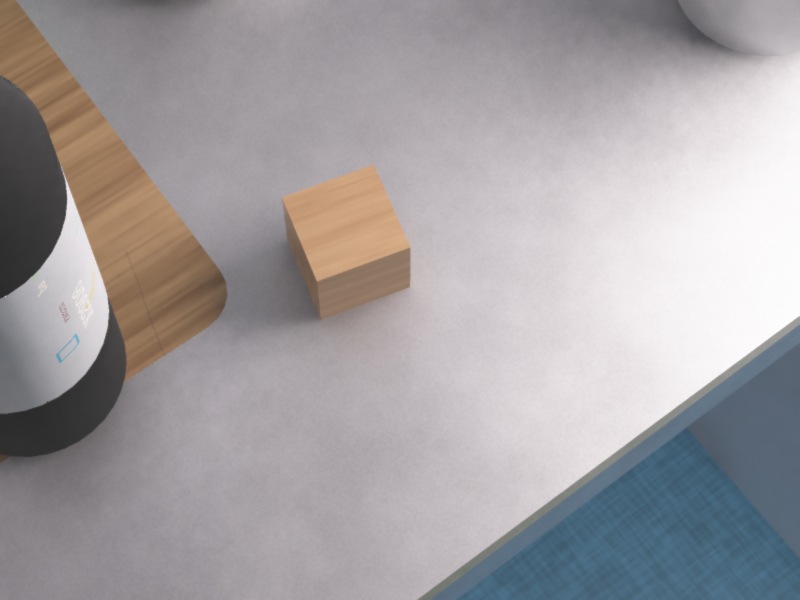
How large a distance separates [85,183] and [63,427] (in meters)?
0.09

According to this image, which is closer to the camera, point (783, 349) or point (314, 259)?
point (314, 259)

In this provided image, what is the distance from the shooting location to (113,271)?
23.98 inches

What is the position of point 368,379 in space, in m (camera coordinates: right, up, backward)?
(-0.010, -0.025, -0.595)

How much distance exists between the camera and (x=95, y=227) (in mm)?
615

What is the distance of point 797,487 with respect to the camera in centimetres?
140.7

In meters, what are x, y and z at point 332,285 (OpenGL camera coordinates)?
(-0.021, 0.004, -0.582)

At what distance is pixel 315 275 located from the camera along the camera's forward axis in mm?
575

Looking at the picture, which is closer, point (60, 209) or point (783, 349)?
point (60, 209)

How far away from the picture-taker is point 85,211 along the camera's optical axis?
0.62 meters

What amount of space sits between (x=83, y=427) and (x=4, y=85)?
0.15m

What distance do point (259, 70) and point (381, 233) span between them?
0.09 meters

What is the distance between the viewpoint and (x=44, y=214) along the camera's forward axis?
470 millimetres

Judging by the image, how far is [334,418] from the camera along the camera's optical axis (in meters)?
0.59

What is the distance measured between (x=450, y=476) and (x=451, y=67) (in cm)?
14.4

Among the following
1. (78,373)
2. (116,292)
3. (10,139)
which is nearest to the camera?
(10,139)

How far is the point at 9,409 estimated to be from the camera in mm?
545
